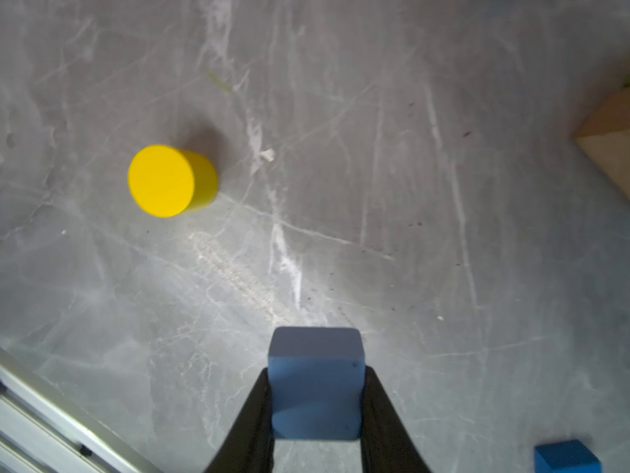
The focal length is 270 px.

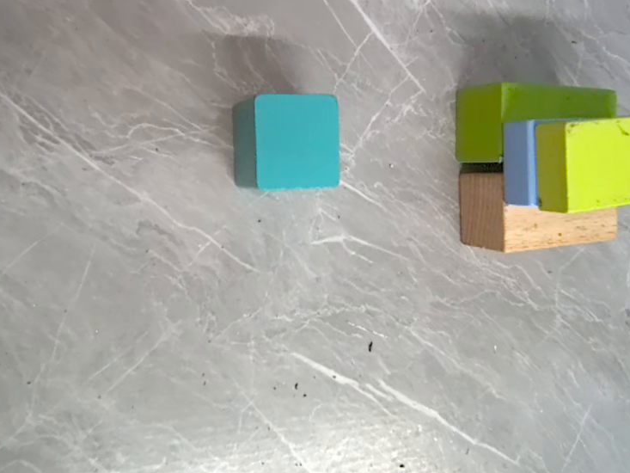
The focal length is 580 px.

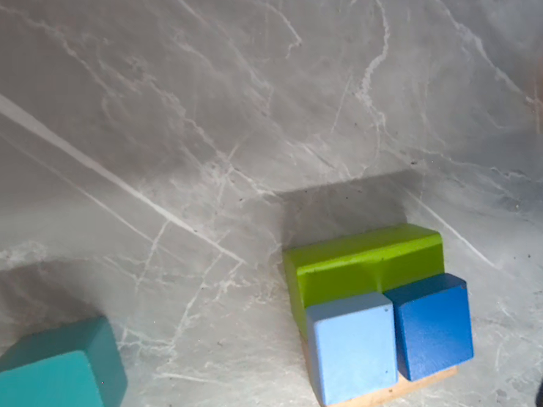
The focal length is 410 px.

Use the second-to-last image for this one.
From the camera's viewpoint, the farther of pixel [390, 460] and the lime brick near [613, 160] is pixel [390, 460].
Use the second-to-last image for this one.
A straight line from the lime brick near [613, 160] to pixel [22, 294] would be 208 mm long.
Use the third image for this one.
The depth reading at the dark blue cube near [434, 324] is 140 mm.
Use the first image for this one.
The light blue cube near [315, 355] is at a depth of 81 mm.
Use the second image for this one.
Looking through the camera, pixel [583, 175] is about 200 mm away.
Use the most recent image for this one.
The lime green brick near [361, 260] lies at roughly 150 mm from the camera.
